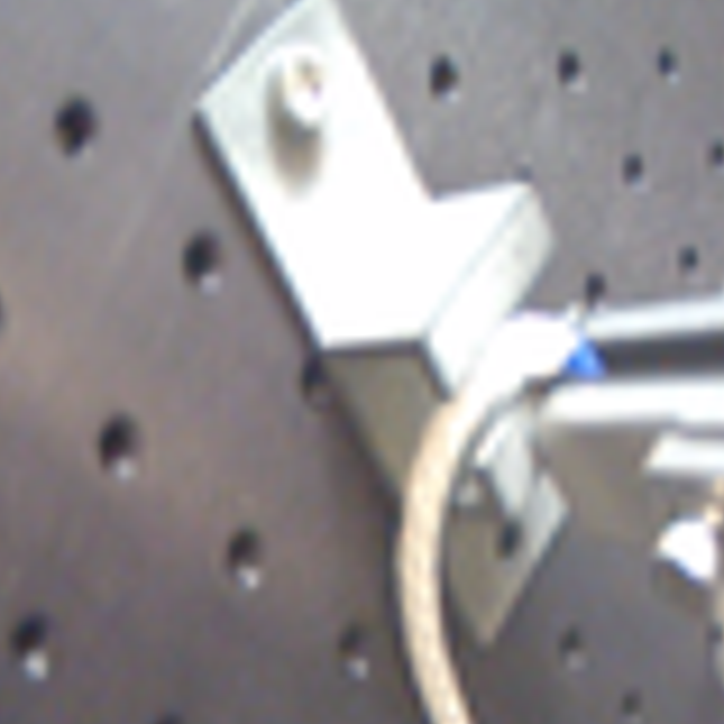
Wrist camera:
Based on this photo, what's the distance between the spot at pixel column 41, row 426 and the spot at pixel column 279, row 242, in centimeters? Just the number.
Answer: 4.2
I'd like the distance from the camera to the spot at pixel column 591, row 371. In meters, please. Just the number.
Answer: 0.133
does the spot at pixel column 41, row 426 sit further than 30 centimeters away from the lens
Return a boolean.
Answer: False
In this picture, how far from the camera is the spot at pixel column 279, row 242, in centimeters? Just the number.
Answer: 14.6
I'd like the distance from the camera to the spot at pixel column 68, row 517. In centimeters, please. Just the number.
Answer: 12.9
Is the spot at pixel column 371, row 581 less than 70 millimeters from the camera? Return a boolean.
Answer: False
